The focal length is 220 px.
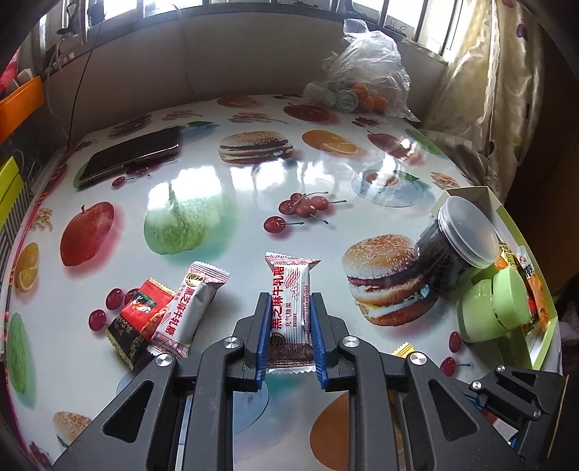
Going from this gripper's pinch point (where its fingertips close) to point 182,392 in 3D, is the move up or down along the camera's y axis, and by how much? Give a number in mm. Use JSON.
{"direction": "down", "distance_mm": 20}

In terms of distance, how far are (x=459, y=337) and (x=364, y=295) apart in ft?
0.35

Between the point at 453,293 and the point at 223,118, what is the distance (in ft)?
1.27

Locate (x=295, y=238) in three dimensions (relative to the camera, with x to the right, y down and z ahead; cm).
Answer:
(0.6, -0.4, 18.5)

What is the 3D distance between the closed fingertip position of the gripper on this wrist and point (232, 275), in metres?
0.05

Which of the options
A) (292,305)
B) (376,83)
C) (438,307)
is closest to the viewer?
(292,305)

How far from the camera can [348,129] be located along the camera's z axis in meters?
0.32

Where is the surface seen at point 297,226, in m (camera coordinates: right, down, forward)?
(0.008, -0.014, 0.192)

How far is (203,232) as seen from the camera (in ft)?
0.58

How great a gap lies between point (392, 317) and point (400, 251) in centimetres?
6.6

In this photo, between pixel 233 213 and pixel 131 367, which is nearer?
pixel 131 367

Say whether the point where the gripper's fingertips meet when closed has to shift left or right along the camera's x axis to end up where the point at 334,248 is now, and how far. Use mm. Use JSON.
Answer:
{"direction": "right", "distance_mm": 39}

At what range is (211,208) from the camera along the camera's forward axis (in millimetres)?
194

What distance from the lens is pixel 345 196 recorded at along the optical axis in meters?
0.22

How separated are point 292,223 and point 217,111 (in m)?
0.28

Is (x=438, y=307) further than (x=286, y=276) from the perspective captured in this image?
Yes

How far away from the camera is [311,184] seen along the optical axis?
226 millimetres

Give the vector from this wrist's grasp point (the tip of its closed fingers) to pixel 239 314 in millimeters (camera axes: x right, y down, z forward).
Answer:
(-32, 13, 13)

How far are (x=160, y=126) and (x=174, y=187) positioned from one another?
184 mm

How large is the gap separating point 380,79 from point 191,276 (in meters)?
0.44

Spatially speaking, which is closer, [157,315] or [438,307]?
[157,315]

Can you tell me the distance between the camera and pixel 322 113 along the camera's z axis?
0.35 metres

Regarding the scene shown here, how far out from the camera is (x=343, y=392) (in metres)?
0.12

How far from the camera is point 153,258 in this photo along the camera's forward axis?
159mm

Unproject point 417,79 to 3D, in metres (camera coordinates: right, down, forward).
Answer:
(0.396, -0.499, 0.454)

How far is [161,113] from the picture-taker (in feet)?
1.05

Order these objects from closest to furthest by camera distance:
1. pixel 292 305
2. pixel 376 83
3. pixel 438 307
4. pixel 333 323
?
pixel 333 323 < pixel 292 305 < pixel 438 307 < pixel 376 83
